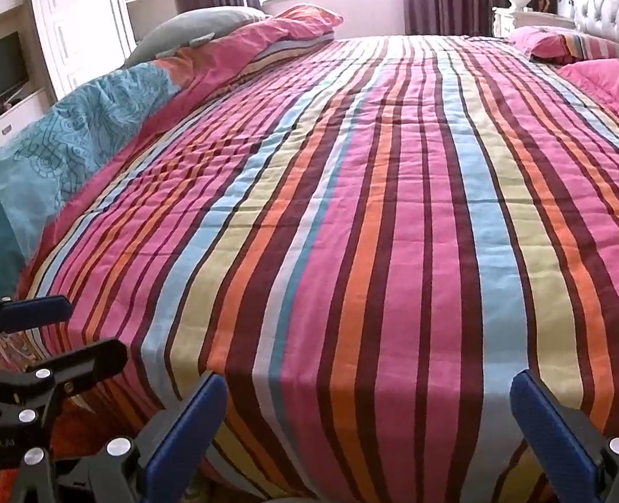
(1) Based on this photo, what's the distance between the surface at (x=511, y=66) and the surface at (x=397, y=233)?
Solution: ~79.7 cm.
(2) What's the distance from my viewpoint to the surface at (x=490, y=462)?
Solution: ~19.0 cm.
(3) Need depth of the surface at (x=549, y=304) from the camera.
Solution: ~19.5 cm.
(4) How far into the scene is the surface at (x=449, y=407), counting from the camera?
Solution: ~18.2 cm.
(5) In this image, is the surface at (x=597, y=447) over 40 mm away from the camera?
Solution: Yes.
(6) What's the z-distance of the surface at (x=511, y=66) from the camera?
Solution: ~72.4 cm.
